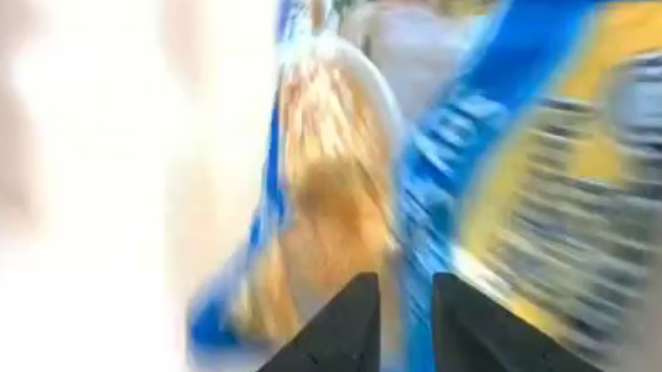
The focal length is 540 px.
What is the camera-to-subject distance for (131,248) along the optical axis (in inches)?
7.86

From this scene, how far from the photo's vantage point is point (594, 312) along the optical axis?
140 mm

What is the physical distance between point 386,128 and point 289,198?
37 mm

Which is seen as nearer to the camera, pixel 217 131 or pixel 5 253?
pixel 217 131

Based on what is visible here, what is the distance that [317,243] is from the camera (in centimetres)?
16.0

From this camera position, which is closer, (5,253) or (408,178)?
(408,178)

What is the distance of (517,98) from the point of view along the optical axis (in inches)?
5.27

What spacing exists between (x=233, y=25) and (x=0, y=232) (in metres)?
0.134

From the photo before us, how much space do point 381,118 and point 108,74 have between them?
106 millimetres

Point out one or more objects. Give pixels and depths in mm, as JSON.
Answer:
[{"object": "packet", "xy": [537, 129], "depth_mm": 133}]

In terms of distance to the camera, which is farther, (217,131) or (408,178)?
(217,131)

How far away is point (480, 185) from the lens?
0.454 feet

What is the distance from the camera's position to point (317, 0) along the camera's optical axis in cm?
15.3

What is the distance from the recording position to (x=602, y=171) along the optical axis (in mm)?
133

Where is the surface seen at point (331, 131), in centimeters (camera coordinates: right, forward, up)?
(0.0, 15.2, 1.5)

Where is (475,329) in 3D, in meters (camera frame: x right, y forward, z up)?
(0.021, 0.078, -0.021)

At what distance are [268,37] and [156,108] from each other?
4.8 cm

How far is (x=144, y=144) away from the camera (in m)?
0.192
